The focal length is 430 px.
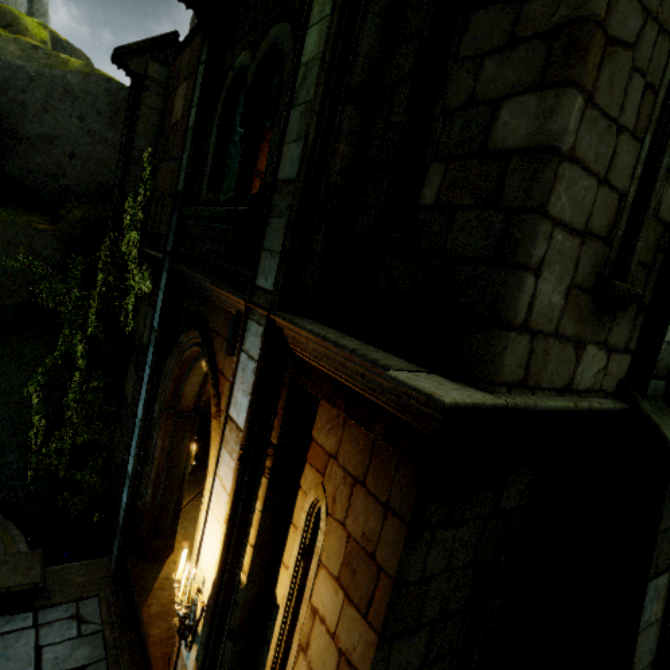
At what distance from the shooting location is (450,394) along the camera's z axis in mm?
2091

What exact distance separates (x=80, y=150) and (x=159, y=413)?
8.88 m

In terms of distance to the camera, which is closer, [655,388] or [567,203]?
[567,203]

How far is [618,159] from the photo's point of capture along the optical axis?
8.05ft

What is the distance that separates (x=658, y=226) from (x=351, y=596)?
338 centimetres

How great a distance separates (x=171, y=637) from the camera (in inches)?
230

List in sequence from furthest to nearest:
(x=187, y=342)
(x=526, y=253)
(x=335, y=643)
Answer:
(x=187, y=342), (x=335, y=643), (x=526, y=253)

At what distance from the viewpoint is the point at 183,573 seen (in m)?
4.36

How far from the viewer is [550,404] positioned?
2.49m

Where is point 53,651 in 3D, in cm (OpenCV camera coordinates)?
(-395, 443, 619)

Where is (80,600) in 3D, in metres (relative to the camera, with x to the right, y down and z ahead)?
(-4.10, 4.26, 7.08)

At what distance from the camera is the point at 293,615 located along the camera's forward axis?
384 cm

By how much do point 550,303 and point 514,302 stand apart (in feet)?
1.11

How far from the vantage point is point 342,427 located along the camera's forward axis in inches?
135

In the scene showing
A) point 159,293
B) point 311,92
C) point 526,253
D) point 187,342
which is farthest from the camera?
point 159,293

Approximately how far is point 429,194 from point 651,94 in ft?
4.52

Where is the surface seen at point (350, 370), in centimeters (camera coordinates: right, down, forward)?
(10, 23, 288)

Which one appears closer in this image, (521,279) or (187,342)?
(521,279)

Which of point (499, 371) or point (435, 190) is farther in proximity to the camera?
point (435, 190)

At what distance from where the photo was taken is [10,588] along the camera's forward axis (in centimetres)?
653

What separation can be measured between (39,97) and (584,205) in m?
13.9

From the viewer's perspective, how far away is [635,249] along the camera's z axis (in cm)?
282

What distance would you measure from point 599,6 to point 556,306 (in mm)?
1502
